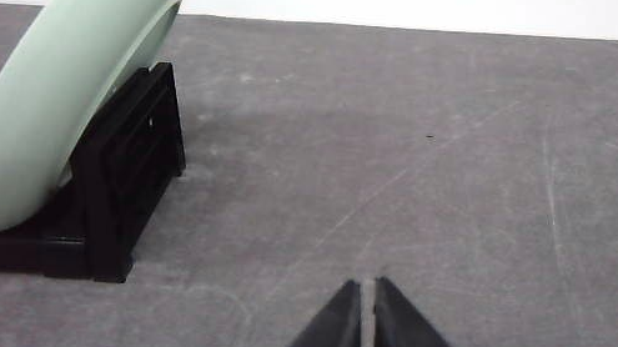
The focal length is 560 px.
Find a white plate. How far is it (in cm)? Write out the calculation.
Position in the image: (101, 30)
Edge pixels: (23, 37), (105, 98)
Size in pixels = √((105 − 23)² + (98 − 37)²) = 102 px
True size ≈ 4.4 cm
Distance from the camera = focal length × true size / size in pixels = 560 × 4.4 / 102 = 24.2 cm
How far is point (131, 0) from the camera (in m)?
0.24
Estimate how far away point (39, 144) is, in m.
0.23
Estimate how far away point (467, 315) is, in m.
0.29
